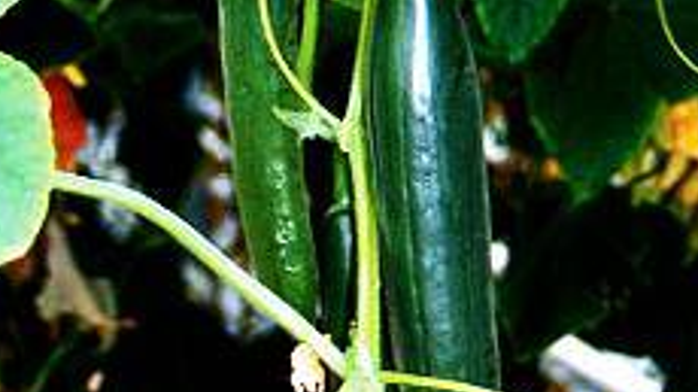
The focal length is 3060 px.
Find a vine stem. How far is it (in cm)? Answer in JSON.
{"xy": [207, 259], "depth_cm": 124.6}
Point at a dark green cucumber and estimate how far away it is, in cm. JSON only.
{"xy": [444, 326], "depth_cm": 122.2}
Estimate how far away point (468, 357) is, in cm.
122.5
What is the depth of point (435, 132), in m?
1.222
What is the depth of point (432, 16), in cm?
122.5
